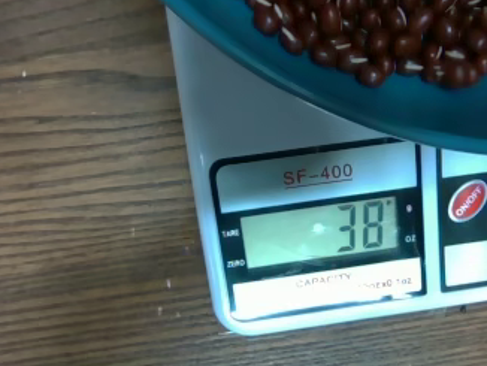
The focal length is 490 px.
Prompt: Can you estimate how wide the display at (345, 229) actually is?
Response: 0.02 m

Prompt: Okay, and how long is the display at (345, 229)?
Response: 0.05 m

